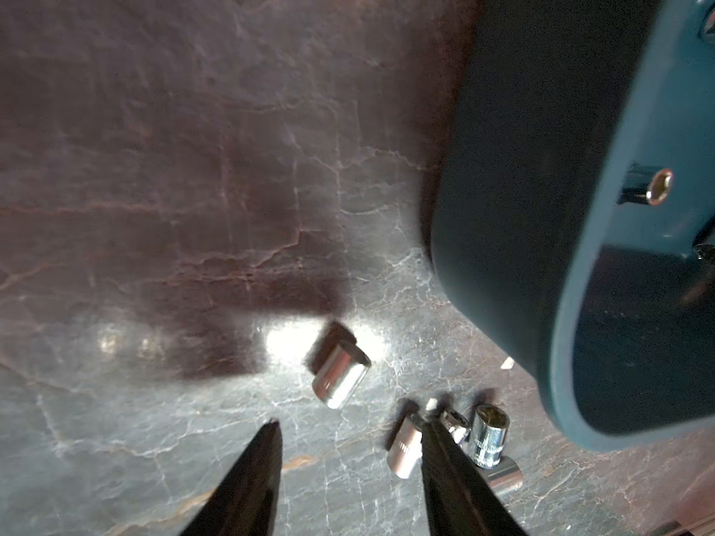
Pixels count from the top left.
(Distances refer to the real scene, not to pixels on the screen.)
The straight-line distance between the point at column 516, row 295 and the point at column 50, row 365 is 13 centimeters.
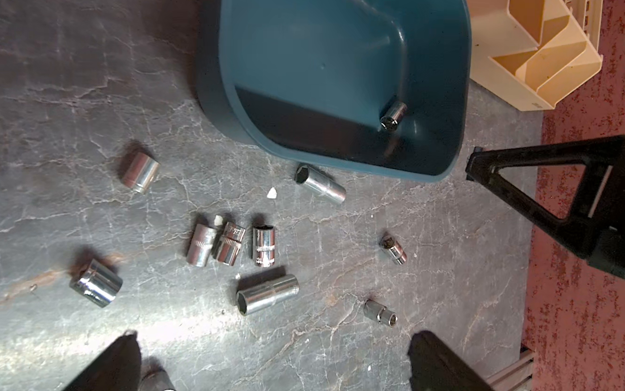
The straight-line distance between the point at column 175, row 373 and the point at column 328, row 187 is 17 centimeters.
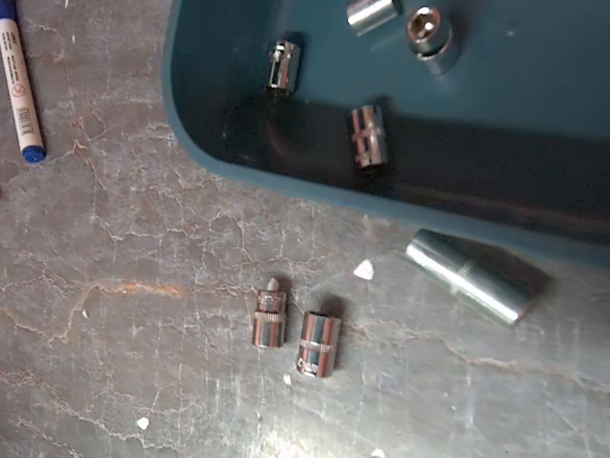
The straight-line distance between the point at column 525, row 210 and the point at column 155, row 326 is 20 centimeters.
